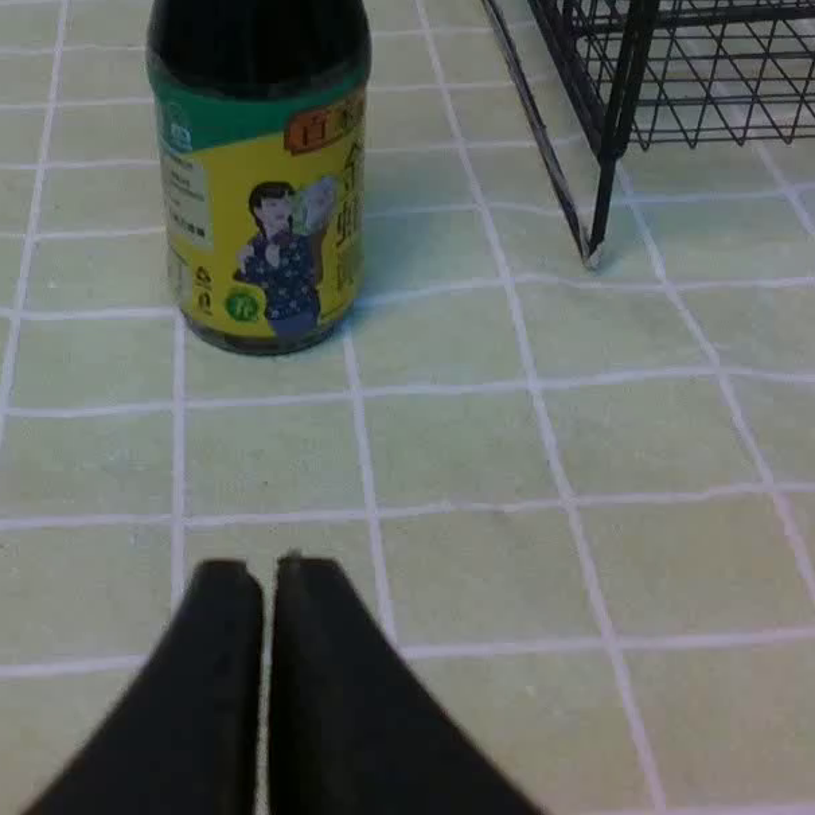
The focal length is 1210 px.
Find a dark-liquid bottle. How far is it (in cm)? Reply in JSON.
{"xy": [262, 116], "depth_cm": 28.8}
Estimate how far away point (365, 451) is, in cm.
31.5
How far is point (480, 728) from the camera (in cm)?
25.8
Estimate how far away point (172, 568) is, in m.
0.290
